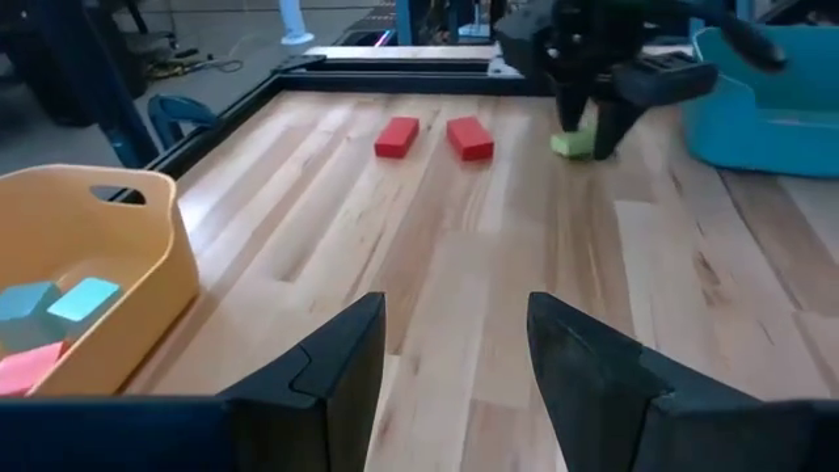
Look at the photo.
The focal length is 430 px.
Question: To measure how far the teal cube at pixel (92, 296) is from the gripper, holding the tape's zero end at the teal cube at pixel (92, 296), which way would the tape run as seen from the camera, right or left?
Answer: Right

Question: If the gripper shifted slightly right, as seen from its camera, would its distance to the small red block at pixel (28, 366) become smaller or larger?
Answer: Larger

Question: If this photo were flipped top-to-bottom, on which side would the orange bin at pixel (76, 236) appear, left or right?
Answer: Left

